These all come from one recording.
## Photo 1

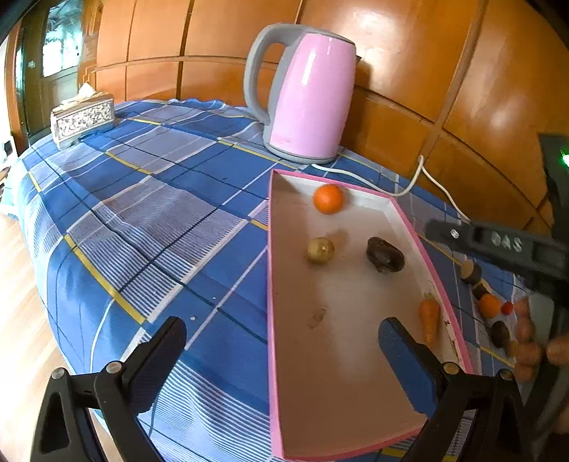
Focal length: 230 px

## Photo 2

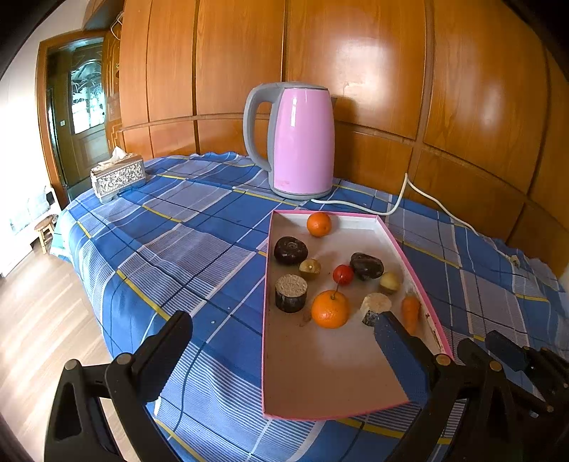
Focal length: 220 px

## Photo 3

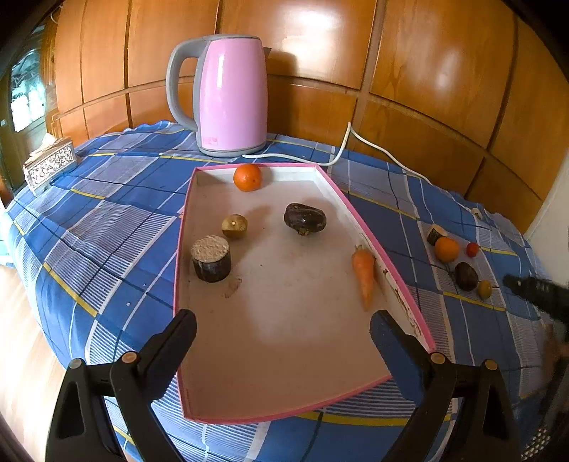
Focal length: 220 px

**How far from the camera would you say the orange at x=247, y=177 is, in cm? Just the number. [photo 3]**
27.3

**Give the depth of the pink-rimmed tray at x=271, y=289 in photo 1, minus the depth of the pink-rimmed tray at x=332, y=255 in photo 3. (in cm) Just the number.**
-6.8

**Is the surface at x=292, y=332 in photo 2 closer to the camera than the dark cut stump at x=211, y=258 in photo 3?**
no

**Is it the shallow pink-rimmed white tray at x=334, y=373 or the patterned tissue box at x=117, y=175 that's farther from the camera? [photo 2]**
patterned tissue box

